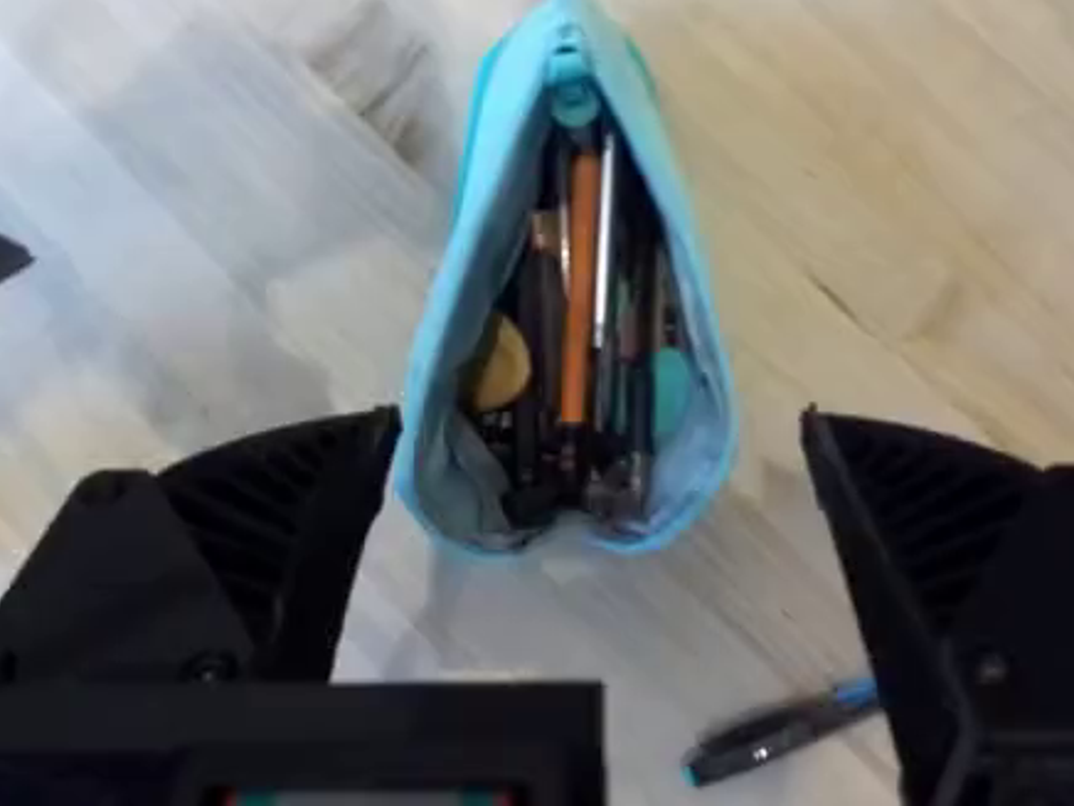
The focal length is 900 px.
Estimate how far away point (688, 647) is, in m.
0.376
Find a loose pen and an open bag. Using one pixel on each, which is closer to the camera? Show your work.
Loose pen: pixel (779, 728), depth ≈ 36.4 cm
Open bag: pixel (439, 375), depth ≈ 30.8 cm
Compare the depths: 30.8 < 36.4
Closer: open bag
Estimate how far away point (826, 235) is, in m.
0.402
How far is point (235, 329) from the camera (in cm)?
39.7
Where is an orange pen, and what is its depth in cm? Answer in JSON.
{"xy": [582, 289], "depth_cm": 35.7}
